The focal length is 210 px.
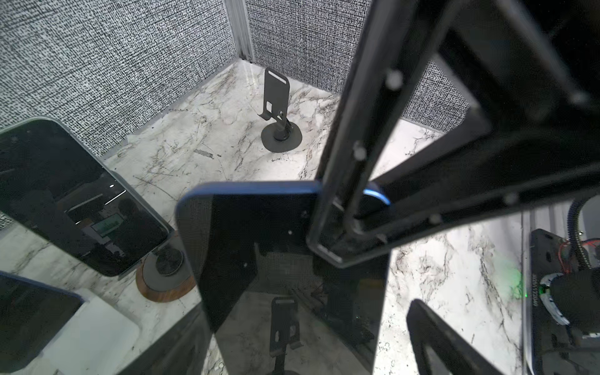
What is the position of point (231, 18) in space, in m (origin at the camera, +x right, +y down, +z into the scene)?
(-0.206, -0.428, 0.553)

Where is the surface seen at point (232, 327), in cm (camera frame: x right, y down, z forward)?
(-3.2, 5.3, 8.8)

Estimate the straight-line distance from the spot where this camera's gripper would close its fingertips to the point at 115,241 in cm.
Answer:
23.7

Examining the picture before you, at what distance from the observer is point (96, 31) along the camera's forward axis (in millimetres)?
358

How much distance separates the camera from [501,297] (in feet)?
0.948

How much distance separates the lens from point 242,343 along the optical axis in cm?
9.2

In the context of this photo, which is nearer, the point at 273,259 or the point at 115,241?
the point at 273,259

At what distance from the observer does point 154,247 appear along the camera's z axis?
0.245 meters

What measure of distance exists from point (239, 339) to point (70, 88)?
20.12 inches

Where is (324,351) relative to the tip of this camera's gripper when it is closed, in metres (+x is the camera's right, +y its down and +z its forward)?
(0.008, 0.015, -0.001)

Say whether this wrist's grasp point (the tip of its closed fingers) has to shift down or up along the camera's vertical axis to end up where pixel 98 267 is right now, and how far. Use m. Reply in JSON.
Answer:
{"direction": "down", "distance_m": 0.022}

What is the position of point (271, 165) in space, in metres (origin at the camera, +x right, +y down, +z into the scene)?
(-0.070, -0.047, 0.395)

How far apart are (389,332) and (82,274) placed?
1.388ft

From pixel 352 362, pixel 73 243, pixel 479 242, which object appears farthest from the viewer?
pixel 479 242

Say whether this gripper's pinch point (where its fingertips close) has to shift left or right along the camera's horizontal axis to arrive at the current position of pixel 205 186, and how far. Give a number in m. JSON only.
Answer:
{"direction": "left", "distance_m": 0.032}

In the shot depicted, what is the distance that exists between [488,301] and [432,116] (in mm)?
382

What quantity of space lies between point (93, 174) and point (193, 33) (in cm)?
45.4

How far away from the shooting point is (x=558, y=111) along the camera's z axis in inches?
1.63

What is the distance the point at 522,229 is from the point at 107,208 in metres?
0.566

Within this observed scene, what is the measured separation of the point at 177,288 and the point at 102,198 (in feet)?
0.455

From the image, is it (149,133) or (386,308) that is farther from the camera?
(149,133)

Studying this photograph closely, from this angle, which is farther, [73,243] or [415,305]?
[73,243]

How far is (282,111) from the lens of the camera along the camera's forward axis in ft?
1.190

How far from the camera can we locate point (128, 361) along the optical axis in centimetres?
24.4

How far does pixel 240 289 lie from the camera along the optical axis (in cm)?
8.0

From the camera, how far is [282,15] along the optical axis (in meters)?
0.512

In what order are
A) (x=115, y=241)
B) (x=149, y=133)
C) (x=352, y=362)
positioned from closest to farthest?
(x=352, y=362), (x=115, y=241), (x=149, y=133)
